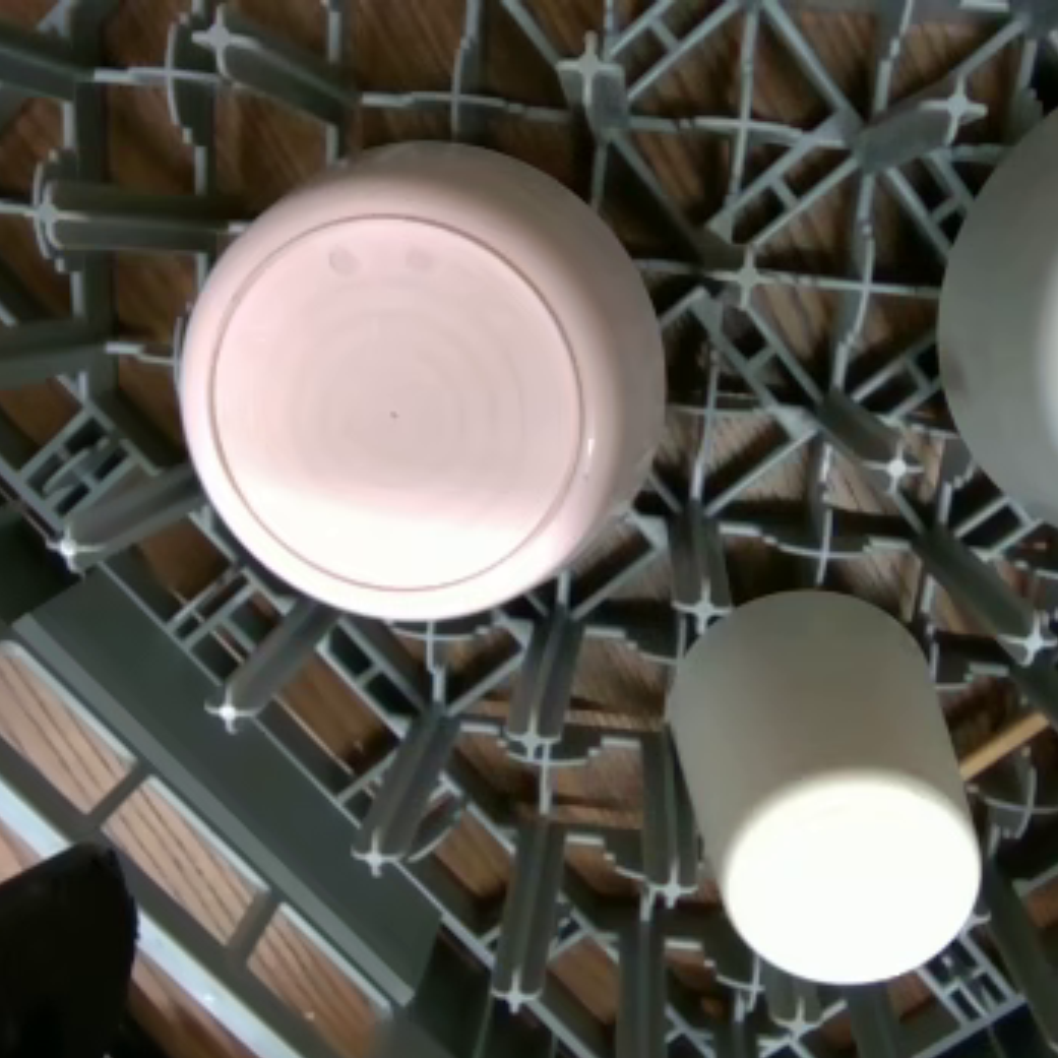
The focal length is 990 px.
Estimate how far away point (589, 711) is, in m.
0.33
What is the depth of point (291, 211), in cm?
20.1
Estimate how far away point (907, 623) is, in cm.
30.4
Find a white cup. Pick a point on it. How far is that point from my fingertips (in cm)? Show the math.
Where the fingertips would meet: pixel (600, 901), depth ≈ 9.5 cm
White cup: pixel (812, 745), depth ≈ 21.6 cm
Forward = object depth - fingertip depth = 21.6 - 9.5 = 12.1 cm
Right of the fingertips ≈ 4.5 cm
Down from the fingertips ≈ 0.9 cm
Straight-line distance = √(forward² + right² + down²) = √(12.1² + 4.5² + 0.9²) = 12.9 cm
